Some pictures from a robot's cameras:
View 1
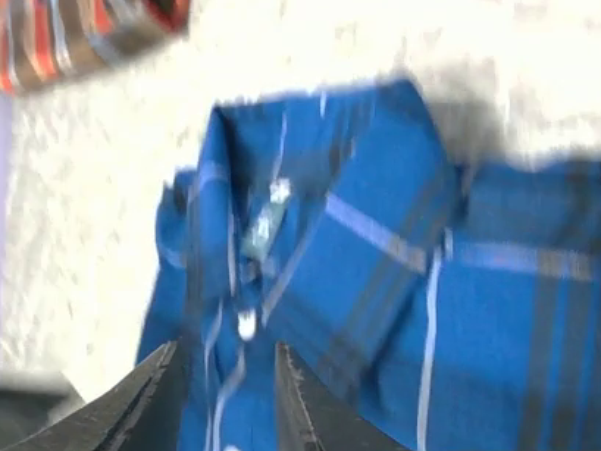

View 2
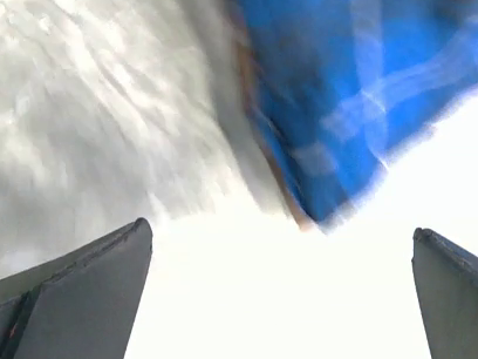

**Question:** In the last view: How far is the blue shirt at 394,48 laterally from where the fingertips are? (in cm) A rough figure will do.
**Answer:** Estimate: 5 cm right.

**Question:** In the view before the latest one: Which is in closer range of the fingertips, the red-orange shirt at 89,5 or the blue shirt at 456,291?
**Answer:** The blue shirt is nearer.

